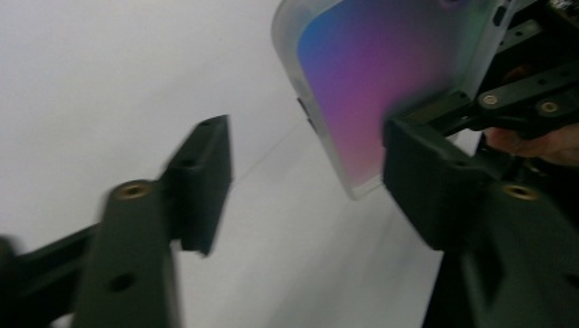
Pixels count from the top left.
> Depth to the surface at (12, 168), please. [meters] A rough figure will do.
0.21 metres.
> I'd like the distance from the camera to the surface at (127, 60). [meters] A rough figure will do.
0.29 metres.
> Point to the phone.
(381, 88)
